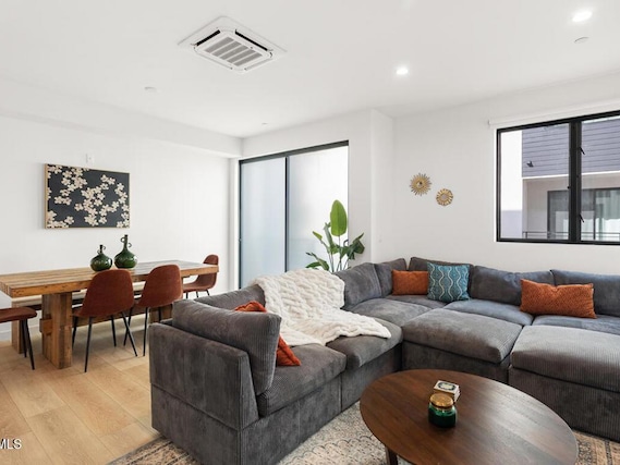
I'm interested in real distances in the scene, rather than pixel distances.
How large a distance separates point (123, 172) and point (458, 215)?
4235 millimetres

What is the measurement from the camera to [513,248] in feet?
11.9

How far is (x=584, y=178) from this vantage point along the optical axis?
3.30m

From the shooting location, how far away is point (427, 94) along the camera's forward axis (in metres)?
3.64

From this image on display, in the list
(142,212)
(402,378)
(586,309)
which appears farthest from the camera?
(142,212)

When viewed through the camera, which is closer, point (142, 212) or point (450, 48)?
point (450, 48)

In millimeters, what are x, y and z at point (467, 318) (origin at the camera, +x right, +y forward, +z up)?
(1297, 2817, -706)

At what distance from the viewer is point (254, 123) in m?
4.85

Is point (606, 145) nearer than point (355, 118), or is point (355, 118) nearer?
point (606, 145)

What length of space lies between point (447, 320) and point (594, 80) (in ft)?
8.74

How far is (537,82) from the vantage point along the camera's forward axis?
10.8 ft

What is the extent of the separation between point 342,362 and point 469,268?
2.14m

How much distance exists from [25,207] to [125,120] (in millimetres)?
1439

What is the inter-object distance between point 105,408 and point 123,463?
2.31 feet

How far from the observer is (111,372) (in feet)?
9.87

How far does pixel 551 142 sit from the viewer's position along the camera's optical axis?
3.49 meters

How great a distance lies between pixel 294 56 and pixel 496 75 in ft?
6.12

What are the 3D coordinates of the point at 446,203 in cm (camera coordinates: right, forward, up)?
(162, 408, 35)

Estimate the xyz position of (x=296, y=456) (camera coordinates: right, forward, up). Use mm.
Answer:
(-68, 1885, -1209)

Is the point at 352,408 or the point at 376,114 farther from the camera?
the point at 376,114

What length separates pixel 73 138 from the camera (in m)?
4.23

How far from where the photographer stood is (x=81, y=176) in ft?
14.0

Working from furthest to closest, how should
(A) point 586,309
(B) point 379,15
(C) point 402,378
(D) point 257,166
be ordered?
(D) point 257,166, (A) point 586,309, (B) point 379,15, (C) point 402,378
